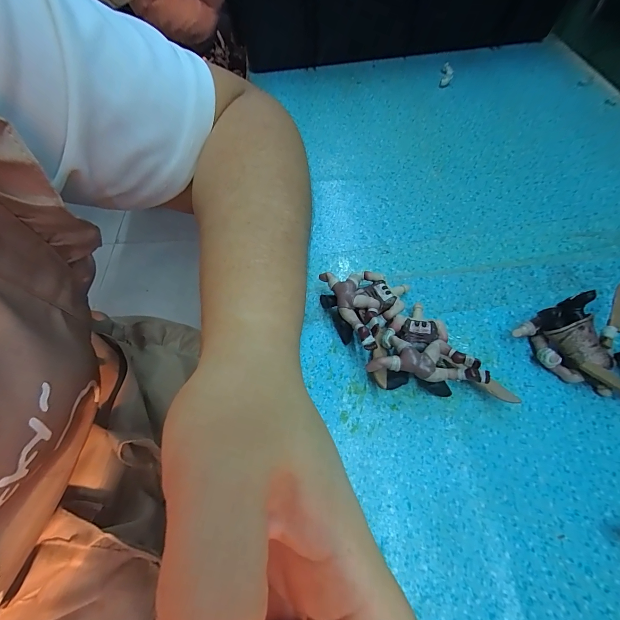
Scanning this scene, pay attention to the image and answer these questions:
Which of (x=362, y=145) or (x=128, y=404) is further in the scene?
(x=362, y=145)

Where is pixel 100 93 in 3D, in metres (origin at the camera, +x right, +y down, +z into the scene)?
(-0.104, -0.107, 0.157)

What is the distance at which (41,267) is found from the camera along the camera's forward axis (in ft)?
0.589

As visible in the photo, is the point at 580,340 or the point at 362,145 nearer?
the point at 580,340

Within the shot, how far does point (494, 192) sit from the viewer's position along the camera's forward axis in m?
0.284

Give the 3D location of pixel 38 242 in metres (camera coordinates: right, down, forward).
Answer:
(-0.148, -0.037, 0.173)

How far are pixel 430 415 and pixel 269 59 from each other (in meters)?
0.457

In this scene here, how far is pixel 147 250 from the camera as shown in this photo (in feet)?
4.289

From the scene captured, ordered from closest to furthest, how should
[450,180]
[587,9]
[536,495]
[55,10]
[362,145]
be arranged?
[55,10] < [536,495] < [450,180] < [362,145] < [587,9]

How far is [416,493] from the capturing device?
0.560 feet

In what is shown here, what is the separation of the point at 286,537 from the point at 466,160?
34.0cm

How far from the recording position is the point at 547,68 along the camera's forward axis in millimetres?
392

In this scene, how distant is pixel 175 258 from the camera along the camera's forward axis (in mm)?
1321

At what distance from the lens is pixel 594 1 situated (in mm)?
776

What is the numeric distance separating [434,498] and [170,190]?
9.66 inches

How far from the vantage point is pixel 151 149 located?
18.5cm

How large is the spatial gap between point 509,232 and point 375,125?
7.32 inches

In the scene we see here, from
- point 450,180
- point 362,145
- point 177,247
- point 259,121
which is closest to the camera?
point 259,121

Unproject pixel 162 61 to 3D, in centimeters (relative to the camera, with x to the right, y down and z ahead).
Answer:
(-8.3, -14.1, 18.0)

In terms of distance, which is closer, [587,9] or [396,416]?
[396,416]

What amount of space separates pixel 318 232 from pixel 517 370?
176mm

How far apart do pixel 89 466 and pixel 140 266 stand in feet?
4.011

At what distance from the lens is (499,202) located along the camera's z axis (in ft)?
0.918
